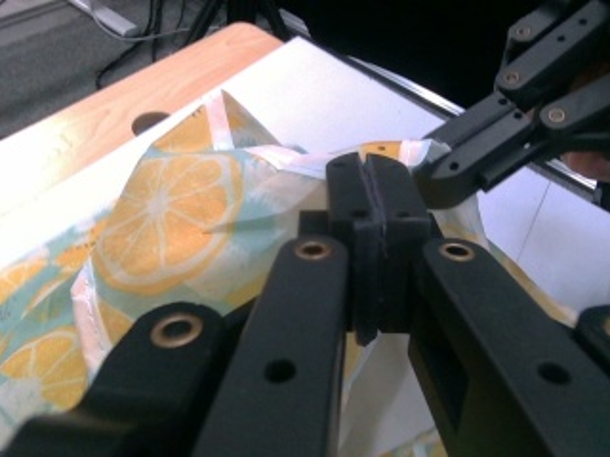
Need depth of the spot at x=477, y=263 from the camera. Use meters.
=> Depth: 0.073 m.
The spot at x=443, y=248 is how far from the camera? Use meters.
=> Close to 0.080 m.
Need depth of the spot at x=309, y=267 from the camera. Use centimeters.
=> I'd estimate 7.5 cm.
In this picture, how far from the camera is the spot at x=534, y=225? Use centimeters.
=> It's 45.1 cm away.
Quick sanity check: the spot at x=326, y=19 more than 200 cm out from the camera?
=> no
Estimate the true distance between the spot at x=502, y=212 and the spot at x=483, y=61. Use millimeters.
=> The distance is about 940 mm.
